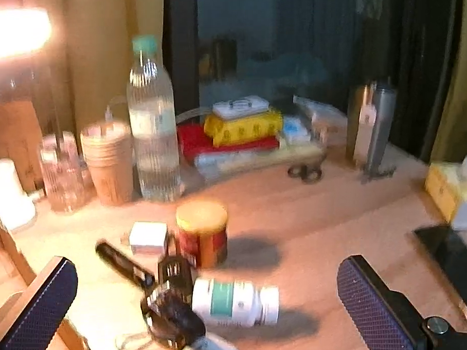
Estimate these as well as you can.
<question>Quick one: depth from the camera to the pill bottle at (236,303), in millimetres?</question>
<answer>about 255 millimetres</answer>
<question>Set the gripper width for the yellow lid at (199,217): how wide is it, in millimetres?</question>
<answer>about 55 millimetres</answer>
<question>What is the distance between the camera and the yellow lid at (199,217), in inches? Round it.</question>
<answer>about 13 inches</answer>
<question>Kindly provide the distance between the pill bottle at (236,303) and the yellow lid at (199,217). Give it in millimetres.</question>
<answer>about 107 millimetres</answer>
